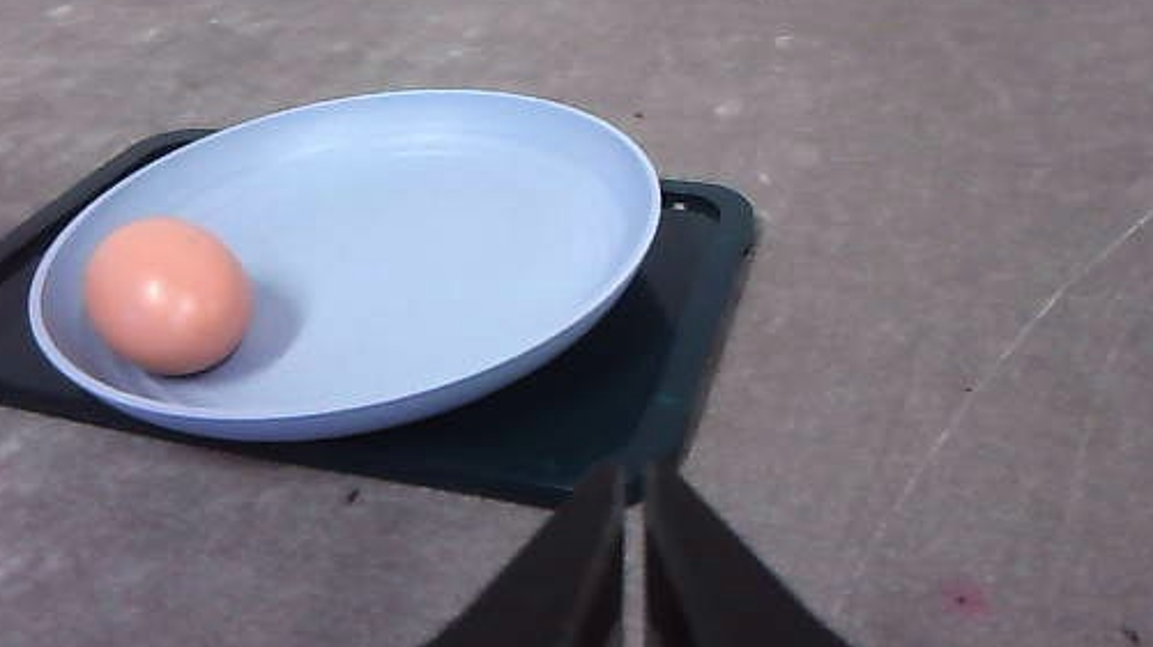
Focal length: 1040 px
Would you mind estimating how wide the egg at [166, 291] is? 2.0 inches
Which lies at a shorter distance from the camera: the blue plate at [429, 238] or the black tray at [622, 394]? The black tray
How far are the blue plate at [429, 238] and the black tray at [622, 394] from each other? 4.3 inches
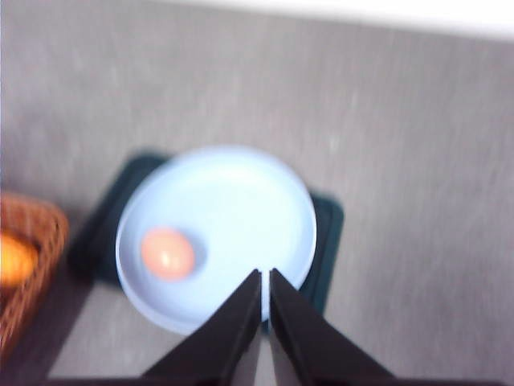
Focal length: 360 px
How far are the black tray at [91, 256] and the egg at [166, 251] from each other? 3.9 inches
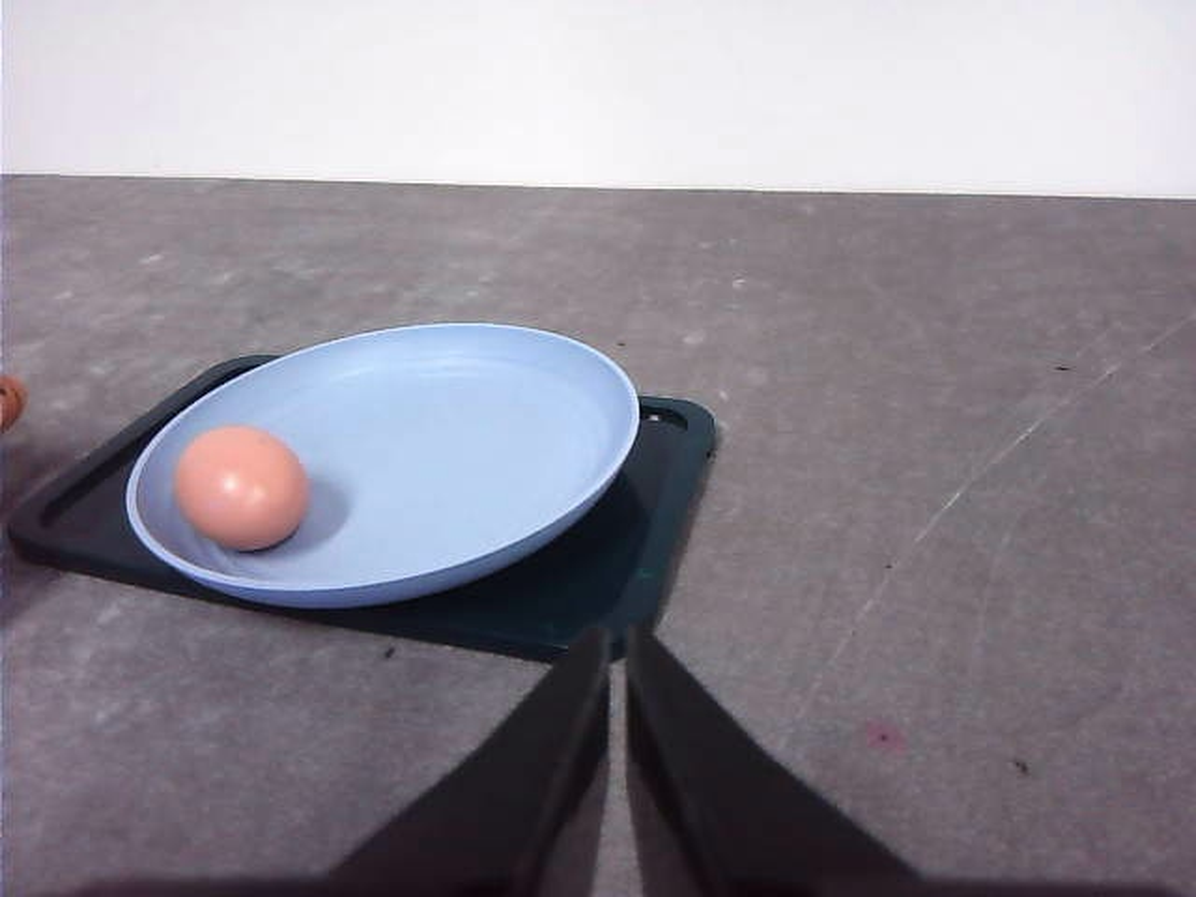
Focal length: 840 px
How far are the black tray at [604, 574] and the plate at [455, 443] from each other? 4.3 inches
